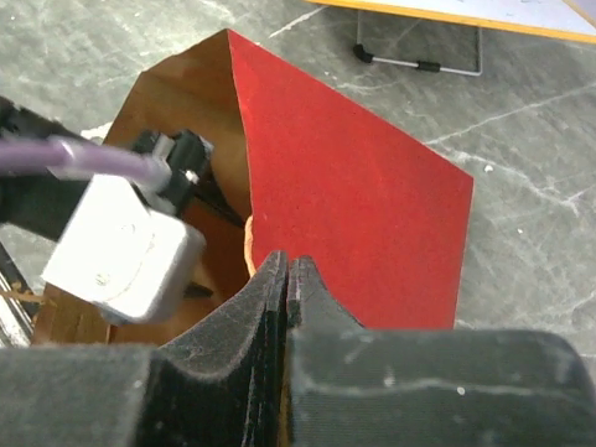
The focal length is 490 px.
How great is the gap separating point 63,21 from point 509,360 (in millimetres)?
565

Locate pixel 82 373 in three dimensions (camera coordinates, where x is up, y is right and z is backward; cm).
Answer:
(-1.2, -1.7, -3.8)

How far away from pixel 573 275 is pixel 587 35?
25.2 centimetres

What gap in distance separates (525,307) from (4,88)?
22.45 inches

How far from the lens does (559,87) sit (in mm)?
574

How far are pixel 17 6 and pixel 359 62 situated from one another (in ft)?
1.18

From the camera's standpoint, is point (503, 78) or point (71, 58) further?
point (503, 78)

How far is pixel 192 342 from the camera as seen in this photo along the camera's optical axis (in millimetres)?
81

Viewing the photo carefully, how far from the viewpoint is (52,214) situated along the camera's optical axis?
0.24 metres

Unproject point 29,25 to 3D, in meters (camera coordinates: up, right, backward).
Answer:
(0.201, -0.272, -0.487)

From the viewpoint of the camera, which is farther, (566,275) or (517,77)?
(517,77)

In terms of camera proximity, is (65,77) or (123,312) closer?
(123,312)

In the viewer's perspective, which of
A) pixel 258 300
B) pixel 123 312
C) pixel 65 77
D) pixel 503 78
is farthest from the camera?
pixel 503 78

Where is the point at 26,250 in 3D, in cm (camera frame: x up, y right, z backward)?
(-2.4, -24.4, -44.2)

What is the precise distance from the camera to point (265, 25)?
528 mm

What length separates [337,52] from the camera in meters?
0.54

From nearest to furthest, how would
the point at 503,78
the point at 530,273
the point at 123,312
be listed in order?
the point at 123,312
the point at 530,273
the point at 503,78

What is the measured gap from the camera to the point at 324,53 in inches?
20.95

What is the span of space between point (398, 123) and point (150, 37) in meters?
0.28

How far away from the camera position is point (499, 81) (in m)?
0.56

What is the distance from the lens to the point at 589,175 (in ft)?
1.82

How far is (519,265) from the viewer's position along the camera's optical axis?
0.52m

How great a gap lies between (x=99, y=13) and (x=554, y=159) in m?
0.53
